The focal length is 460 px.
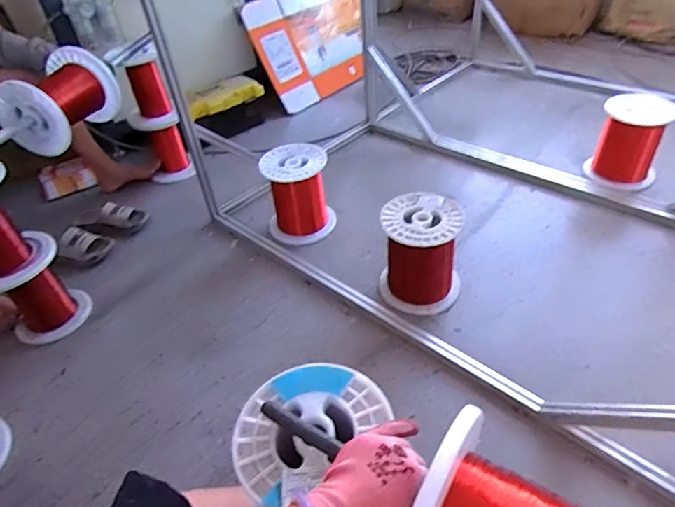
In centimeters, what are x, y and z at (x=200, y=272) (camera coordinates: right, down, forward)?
(-40.0, 5.4, 135.0)

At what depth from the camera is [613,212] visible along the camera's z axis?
4.629ft

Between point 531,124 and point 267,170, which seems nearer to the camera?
point 267,170

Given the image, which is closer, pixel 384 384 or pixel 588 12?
pixel 384 384

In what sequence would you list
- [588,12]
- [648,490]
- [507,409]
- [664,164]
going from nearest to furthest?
[648,490], [507,409], [664,164], [588,12]

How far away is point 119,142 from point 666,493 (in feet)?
6.14

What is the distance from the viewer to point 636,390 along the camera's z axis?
3.248 feet

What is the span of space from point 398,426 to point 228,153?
1.71 meters

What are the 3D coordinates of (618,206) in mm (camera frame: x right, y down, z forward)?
(870, -144, 1431)

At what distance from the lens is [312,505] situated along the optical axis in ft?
1.29

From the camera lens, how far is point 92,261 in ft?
4.58

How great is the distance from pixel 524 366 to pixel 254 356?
2.054ft

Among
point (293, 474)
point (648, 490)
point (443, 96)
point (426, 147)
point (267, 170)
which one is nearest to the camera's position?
point (293, 474)

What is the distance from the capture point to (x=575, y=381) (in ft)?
3.37

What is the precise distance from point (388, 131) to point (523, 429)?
1221 mm

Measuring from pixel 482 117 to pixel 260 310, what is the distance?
3.973 feet

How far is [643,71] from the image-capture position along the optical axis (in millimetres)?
2230

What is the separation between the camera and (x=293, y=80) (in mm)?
2117

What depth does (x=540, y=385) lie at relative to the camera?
1031mm

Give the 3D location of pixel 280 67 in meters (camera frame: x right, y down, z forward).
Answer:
(-0.253, -0.824, 2.049)

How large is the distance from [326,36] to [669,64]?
1627 mm

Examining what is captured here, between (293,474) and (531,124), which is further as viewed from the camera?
(531,124)

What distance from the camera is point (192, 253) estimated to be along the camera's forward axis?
1436 mm
